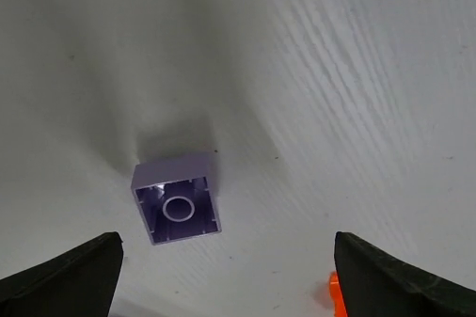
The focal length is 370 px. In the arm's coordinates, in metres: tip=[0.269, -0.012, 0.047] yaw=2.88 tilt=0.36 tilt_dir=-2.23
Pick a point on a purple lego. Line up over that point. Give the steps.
Purple lego: at (173, 190)
Spot straight below the gripper: (221, 221)
Gap right in the image ≈ -0.019 m
Gap up in the image ≈ 0.017 m
Image right, in the arm's axes = (cos(yaw), sin(yaw)) = (cos(2.88), sin(2.88)) = (-0.966, 0.259)
Image up, in the arm's axes = (-sin(yaw), cos(yaw)) = (-0.259, -0.966)
Move = gap right × image right + gap up × image up = -0.019 × (-0.966, 0.259) + 0.017 × (-0.259, -0.966) = (0.014, -0.021) m
Target = tip + move = (0.269, -0.012) + (0.014, -0.021) = (0.283, -0.033) m
Distance to move = √(0.014² + (-0.021)²) = 0.025 m
Already lined up (within 0.02 m)? 0.025 ≥ 0.02, so no
